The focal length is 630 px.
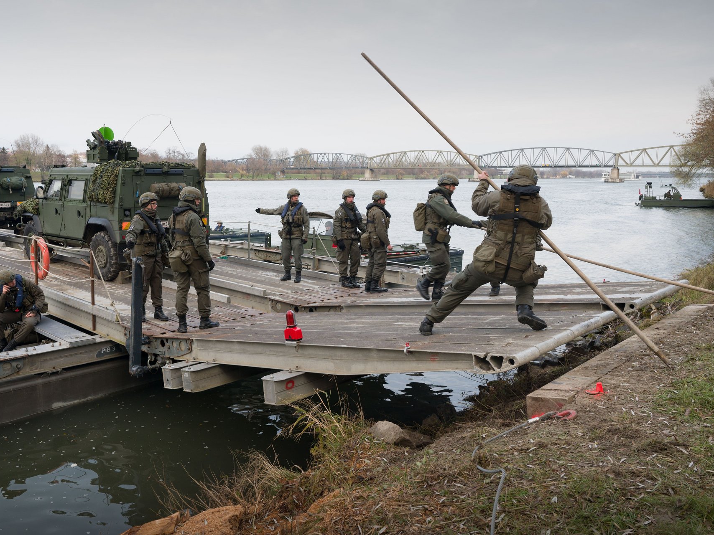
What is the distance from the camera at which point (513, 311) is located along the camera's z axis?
831cm

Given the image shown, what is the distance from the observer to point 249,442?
813 cm

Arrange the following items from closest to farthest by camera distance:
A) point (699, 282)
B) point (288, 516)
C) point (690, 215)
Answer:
point (288, 516) → point (699, 282) → point (690, 215)

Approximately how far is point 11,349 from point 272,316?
3830 mm

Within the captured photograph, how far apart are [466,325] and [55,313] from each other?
7453 millimetres

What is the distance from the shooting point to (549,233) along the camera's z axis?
39.2m

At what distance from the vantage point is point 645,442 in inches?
175

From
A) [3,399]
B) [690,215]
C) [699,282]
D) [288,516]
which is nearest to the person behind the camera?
[288,516]

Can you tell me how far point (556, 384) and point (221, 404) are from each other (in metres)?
5.45

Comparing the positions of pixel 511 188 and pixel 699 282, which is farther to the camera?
pixel 699 282

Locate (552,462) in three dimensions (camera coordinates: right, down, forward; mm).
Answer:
(1327, 1326, 4290)

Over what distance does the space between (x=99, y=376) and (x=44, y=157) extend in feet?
51.5

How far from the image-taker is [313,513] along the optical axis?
463 centimetres

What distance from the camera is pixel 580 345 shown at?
8936 mm

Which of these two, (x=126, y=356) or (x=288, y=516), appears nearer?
(x=288, y=516)

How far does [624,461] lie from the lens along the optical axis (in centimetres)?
423

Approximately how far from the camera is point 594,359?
6.73 meters

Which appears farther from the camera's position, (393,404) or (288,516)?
(393,404)

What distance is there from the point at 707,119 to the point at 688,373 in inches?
1773

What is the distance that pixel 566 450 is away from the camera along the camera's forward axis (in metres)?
4.44

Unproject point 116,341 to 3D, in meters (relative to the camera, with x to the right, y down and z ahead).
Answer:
(-3.60, 1.11, 9.42)

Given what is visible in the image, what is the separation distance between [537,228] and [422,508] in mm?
3086

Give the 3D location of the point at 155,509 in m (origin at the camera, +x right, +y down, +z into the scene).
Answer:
(-2.08, 2.51, 6.50)
